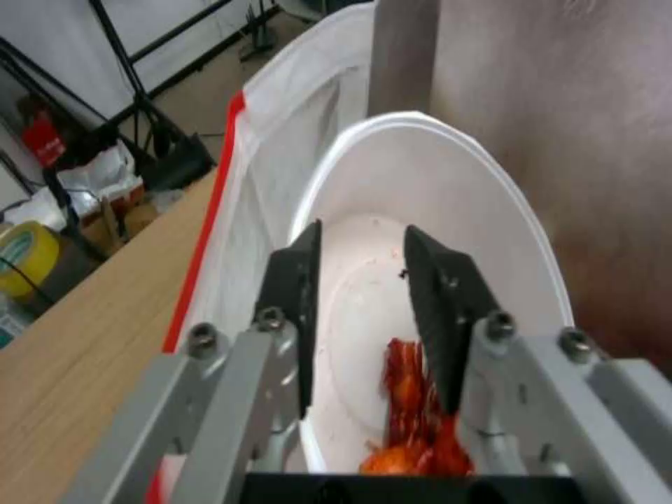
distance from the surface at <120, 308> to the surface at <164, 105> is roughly 2.43 metres
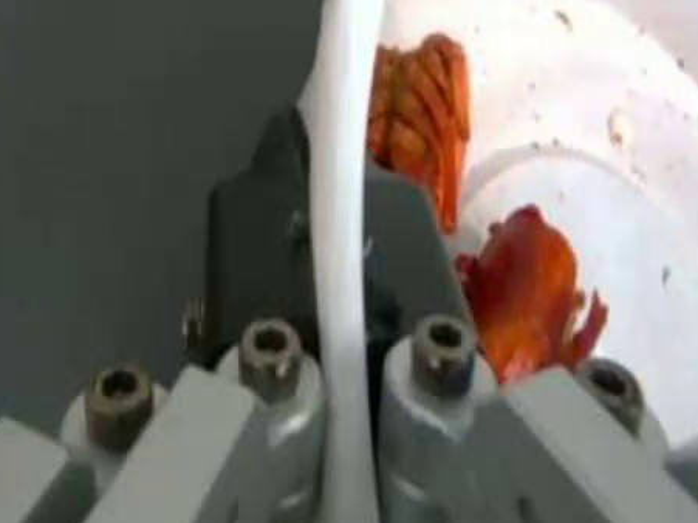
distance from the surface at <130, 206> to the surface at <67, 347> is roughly 0.03 metres
